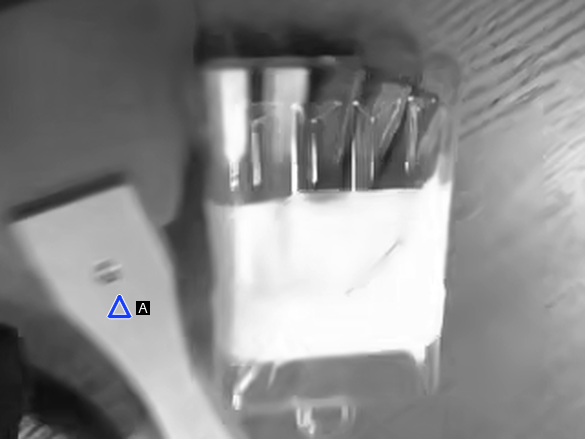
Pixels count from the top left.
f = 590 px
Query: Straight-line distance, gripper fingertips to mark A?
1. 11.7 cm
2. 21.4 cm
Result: 1
